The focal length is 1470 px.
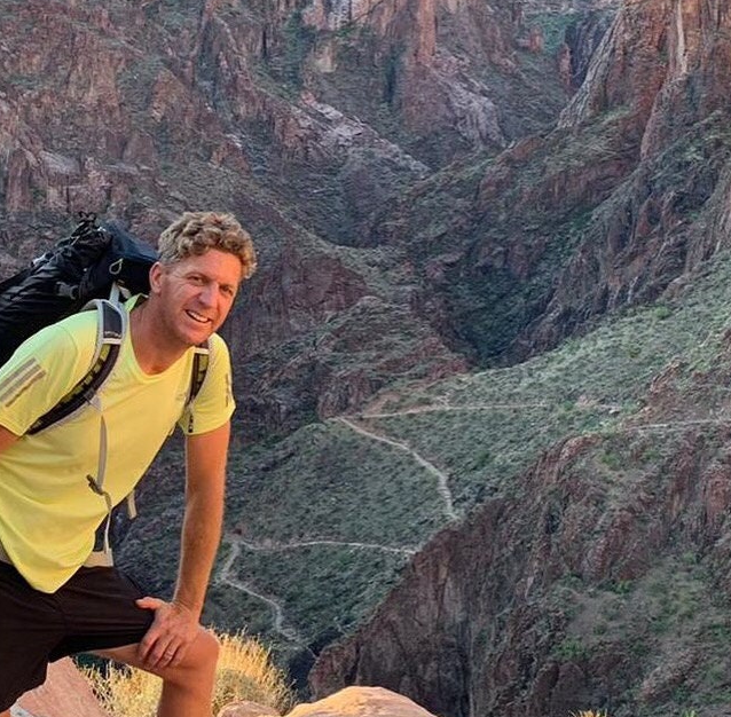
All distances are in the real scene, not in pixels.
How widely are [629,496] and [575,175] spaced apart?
108 feet

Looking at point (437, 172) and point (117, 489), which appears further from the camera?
point (437, 172)

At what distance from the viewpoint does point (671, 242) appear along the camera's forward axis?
1958 inches

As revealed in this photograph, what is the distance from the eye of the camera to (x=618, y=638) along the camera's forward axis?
2861 centimetres

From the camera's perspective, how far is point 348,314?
57.2 meters

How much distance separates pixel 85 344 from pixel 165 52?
68187mm

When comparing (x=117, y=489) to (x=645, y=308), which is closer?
(x=117, y=489)

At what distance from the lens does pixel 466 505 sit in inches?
1454

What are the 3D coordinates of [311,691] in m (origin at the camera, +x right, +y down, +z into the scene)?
(-1.18, 7.31, 32.80)

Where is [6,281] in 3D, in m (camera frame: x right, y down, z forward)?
(-1.10, -0.24, 4.55)

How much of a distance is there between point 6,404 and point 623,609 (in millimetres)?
26359

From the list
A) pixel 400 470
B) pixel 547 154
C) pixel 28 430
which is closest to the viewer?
pixel 28 430

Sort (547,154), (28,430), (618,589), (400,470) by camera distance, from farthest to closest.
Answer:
(547,154), (400,470), (618,589), (28,430)

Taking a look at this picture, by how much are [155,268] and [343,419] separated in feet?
144

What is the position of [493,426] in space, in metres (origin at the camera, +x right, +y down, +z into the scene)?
(3.56, 1.88, 40.91)

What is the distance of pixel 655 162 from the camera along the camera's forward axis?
54505 mm

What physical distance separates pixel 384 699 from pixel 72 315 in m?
6.72

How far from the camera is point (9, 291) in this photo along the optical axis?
14.7ft

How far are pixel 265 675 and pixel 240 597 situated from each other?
25.6 m

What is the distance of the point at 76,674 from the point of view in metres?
9.83

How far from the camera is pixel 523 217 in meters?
63.3

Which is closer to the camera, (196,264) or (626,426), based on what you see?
(196,264)

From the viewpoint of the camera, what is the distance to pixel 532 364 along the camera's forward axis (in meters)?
45.1
